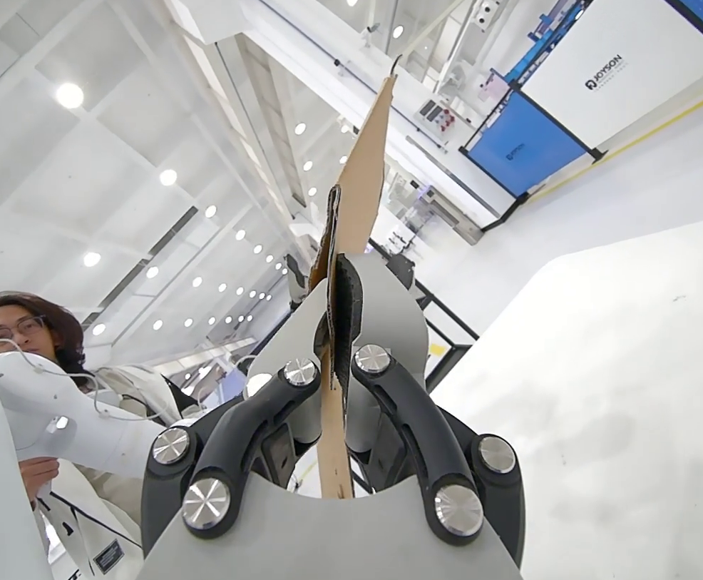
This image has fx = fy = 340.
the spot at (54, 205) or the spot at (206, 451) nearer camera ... spot at (206, 451)
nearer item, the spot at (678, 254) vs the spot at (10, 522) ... spot at (10, 522)
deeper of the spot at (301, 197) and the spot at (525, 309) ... spot at (301, 197)
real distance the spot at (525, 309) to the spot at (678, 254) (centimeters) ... 28.0
